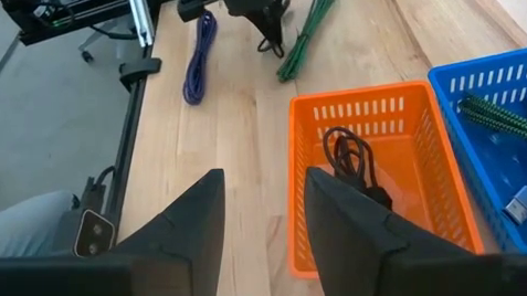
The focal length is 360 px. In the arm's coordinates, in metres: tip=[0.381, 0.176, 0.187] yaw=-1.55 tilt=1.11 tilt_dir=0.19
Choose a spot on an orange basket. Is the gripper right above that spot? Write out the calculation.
Orange basket: at (435, 159)
Going straight down, the gripper lands: below the picture
Gap right in the picture ≈ 0.093 m
Gap up in the picture ≈ 0.094 m
Picture right, in the arm's axes = (cos(yaw), sin(yaw)) = (cos(-1.55), sin(-1.55)) = (0.021, -1.000)
Picture up, in the arm's axes = (-sin(yaw), cos(yaw)) = (1.000, 0.021)
Move = gap right * picture right + gap up * picture up = 0.093 * (0.021, -1.000) + 0.094 * (1.000, 0.021) = (0.096, -0.091) m
Goal = tip + move = (0.381, 0.176) + (0.096, -0.091) = (0.477, 0.085) m
Length of the move = sqrt(0.096^2 + (-0.091)^2) = 0.132 m
Lined up (within 0.02 m)? 0.132 >= 0.02, so no
